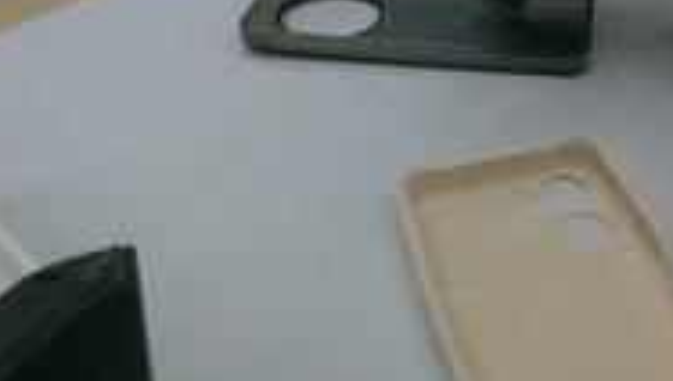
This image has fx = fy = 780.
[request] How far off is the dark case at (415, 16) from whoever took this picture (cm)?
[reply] 38.7cm.
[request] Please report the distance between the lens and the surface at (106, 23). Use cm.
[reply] 42.9cm.
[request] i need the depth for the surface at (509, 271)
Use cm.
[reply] 25.9cm.
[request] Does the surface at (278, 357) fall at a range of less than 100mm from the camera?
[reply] No.
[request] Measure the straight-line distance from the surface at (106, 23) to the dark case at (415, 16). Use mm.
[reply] 163mm.
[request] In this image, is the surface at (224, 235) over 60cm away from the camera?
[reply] No.
